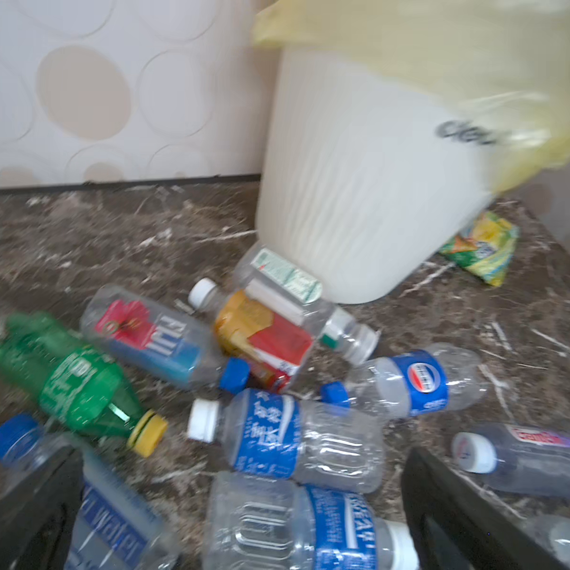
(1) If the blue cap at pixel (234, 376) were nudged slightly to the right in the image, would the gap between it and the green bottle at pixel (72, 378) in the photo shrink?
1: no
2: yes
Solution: 1
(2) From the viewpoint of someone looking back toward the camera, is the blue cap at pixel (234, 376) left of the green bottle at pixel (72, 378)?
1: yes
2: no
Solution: 1
